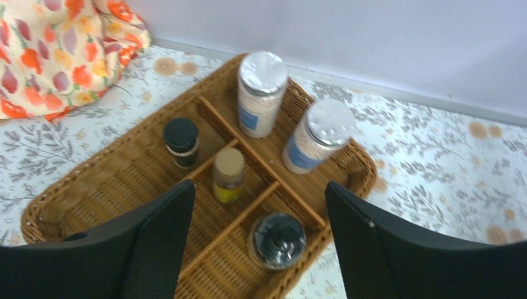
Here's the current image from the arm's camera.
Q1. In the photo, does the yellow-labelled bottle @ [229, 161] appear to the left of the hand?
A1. Yes.

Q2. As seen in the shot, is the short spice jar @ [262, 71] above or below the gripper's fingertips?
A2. The short spice jar @ [262, 71] appears above the gripper's fingertips in the shot.

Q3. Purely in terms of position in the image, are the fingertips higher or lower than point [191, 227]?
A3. In the image, the fingertips appear higher than point [191, 227].

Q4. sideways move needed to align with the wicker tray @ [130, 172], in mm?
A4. 198 millimeters left, roughly.

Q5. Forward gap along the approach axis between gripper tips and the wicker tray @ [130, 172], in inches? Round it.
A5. About 6 inches.

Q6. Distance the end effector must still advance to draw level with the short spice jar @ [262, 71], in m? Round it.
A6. Close to 0.19 meters.

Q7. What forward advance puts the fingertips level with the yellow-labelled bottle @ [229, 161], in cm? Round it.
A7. 8 centimeters forward.

